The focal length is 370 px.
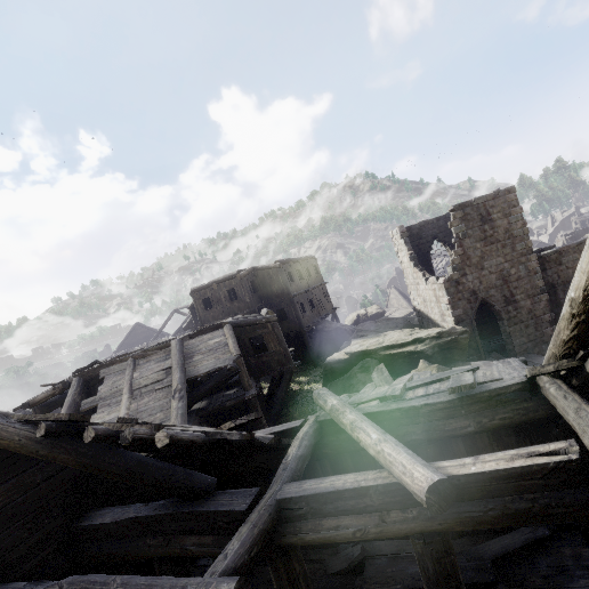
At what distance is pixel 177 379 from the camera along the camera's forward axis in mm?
15001

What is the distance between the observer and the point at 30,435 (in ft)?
19.4

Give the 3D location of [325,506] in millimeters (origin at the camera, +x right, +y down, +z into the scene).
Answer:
(471, 3121, 5308)

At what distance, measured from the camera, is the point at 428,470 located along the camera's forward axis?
14.3 feet

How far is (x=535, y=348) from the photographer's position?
20873 millimetres

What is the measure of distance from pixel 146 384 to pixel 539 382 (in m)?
14.3

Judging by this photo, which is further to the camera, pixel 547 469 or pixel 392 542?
pixel 392 542

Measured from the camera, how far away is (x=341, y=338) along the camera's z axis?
1144 inches

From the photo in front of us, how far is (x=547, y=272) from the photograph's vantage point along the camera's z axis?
2205 cm

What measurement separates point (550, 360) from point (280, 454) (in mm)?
5772

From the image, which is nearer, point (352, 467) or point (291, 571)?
point (291, 571)

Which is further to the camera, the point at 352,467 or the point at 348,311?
the point at 348,311

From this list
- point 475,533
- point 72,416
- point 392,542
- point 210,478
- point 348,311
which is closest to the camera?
point 72,416

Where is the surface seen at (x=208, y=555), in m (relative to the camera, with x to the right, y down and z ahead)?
(-1.37, 4.20, 5.92)

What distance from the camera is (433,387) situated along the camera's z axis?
7.78 metres

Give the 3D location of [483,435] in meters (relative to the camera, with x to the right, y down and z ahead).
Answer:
(3.68, 2.75, 6.83)

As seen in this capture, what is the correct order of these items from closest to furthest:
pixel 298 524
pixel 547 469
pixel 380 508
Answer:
pixel 547 469 → pixel 380 508 → pixel 298 524

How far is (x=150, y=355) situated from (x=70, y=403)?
11.6ft

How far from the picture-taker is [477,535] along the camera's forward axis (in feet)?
23.5

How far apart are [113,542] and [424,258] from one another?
79.8 ft

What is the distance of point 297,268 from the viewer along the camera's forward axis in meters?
31.5

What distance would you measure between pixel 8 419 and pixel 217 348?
10.7m

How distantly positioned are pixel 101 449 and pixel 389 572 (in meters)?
5.91
